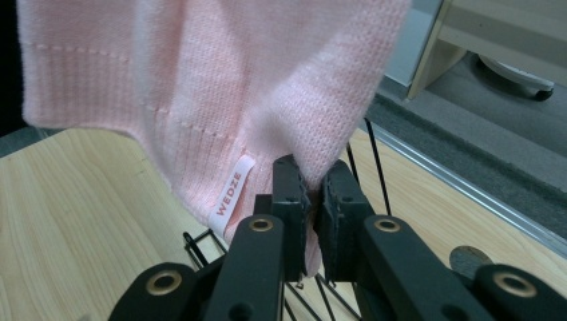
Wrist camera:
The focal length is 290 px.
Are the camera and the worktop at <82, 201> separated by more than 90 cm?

nope

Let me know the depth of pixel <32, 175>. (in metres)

~0.412 m

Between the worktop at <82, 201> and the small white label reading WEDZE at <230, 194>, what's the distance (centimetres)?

~34.2 cm

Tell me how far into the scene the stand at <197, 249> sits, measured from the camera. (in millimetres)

~339 mm

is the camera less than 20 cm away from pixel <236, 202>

yep

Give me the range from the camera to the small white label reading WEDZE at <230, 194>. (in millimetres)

~145 mm

